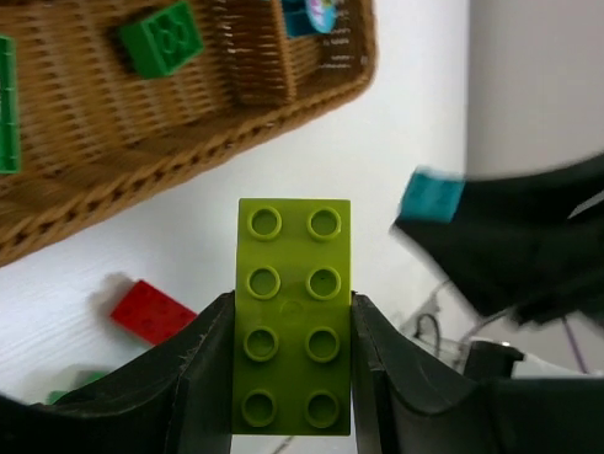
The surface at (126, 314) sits 12 inches from the camera.
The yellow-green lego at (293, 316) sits 5 inches from the camera.
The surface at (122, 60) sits 12 inches from the camera.
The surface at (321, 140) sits 19 inches from the camera.
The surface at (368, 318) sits 5 inches from the camera.
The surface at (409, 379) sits 3 inches from the camera.
